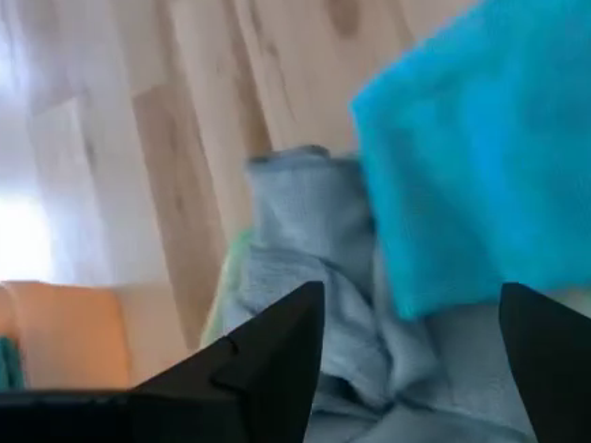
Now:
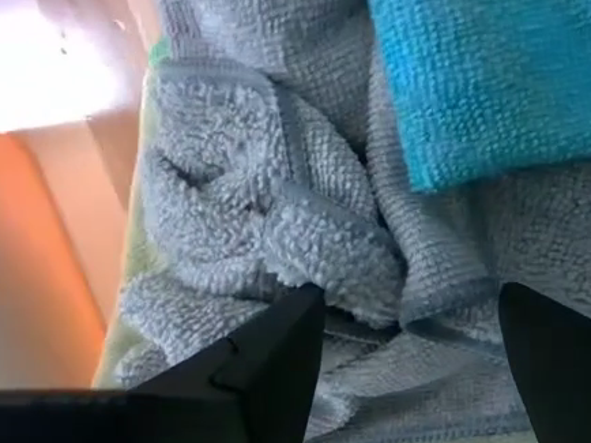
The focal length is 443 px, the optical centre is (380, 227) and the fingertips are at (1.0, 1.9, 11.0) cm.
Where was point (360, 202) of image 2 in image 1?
[369, 329]
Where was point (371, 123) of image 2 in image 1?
[375, 287]
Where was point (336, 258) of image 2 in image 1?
[357, 359]
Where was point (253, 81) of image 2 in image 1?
[312, 262]
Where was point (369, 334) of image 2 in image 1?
[372, 412]
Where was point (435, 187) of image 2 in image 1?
[412, 315]
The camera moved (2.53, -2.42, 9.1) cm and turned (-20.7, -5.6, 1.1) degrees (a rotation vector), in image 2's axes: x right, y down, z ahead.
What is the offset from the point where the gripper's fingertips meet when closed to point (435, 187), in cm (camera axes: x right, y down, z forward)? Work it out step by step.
In image 1: (412, 315)
Lens distortion: small
Without the rotation = (412, 315) rotated by (20.7, 5.6, -1.1) degrees = (456, 152)
Parallax in y = 152 - 187 = -35 px
Pixels from centre = 152 - 227 = -75 px
Depth = (focal length × move down - pixels from centre × move ahead) / parallax = (443 × (-2.42) - (-75) × 9.1) / (-35) = (-1072.06 - (-682.5)) / (-35) = -389.56 / (-35) = 11.1 cm
Right of the camera = (x - centre x) × depth / focal length = (435 - 380) × 11.1 / 443 = 1.4 cm
Down from the camera = (y - centre y) × depth / focal length = (187 - 227) × 11.1 / 443 = -1.0 cm
Offset = (right, down, depth) - fingertips = (1.4, -1.0, 11.1) - (1.0, 1.9, 11.0) = (0.4, -2.9, 0.1) cm
Would closing now pinch that exact spot? no
